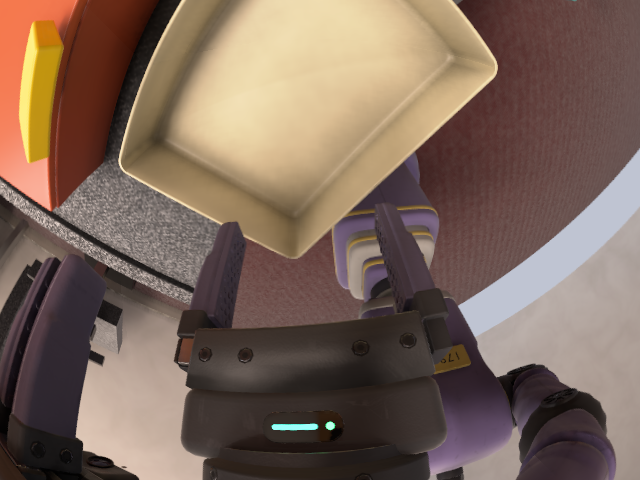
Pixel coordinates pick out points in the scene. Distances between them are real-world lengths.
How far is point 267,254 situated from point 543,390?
4.254 feet

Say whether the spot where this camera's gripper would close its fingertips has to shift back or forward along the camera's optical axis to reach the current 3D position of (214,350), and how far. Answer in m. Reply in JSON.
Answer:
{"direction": "back", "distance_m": 0.065}

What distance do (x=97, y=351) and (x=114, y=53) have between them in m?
1.90

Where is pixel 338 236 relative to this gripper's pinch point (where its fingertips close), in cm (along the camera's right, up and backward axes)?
(4.8, 0.0, -44.1)

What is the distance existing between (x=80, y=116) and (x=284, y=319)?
6.115 ft

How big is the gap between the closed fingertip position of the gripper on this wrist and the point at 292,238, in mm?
106

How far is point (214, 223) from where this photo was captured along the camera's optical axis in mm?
264

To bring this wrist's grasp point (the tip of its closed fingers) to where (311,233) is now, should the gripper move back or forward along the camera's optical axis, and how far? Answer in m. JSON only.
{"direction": "forward", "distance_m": 0.085}

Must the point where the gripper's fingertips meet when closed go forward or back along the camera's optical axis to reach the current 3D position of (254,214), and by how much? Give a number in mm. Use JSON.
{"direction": "forward", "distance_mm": 90}

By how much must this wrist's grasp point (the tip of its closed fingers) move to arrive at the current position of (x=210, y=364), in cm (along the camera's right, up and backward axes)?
(-2.4, -4.3, 6.8)

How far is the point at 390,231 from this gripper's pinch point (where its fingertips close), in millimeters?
44

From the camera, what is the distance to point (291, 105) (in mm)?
181

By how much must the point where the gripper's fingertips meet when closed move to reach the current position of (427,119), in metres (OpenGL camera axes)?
(0.080, 0.074, -0.021)

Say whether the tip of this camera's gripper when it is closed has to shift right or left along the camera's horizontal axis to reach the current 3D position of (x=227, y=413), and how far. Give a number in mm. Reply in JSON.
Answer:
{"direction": "left", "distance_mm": 17}

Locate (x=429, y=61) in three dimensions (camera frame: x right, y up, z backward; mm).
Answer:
(86, 140, -154)

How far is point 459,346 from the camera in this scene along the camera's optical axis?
13.02 inches

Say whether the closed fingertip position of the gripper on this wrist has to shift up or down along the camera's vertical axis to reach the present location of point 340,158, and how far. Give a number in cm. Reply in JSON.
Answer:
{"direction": "up", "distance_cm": 6.3}

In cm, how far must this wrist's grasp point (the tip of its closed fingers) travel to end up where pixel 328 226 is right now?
6.8

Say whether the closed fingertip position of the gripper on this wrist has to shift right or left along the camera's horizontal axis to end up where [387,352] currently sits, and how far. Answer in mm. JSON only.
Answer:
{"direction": "right", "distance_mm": 24}

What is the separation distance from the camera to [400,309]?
0.09 metres
